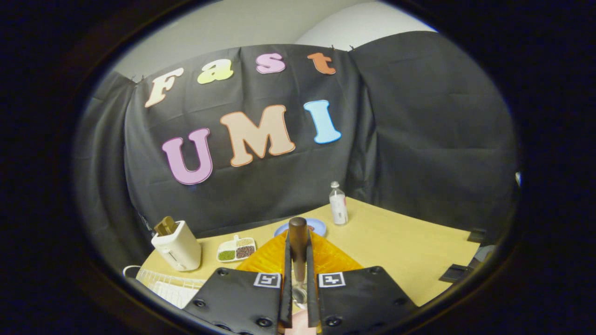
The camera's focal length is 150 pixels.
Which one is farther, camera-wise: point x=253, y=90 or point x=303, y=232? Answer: point x=253, y=90
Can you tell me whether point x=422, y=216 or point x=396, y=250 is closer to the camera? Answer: point x=396, y=250
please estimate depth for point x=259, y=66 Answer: 78.7 centimeters
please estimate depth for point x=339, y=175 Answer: 94.6 centimeters
